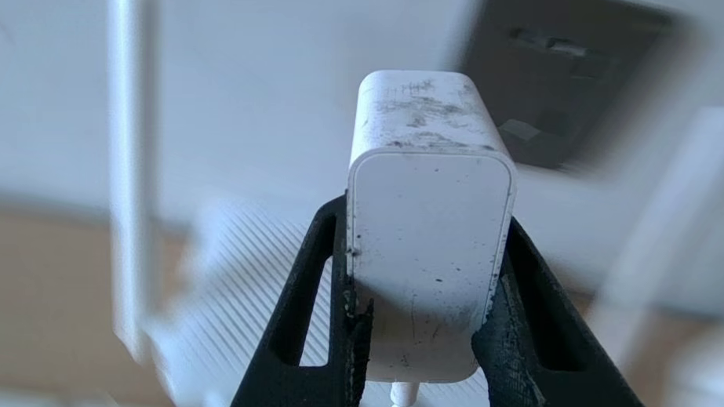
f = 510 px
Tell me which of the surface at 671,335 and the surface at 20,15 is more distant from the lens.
The surface at 671,335
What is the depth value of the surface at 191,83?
Roughly 25.6 centimeters
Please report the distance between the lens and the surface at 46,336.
Roughly 26.6 centimeters
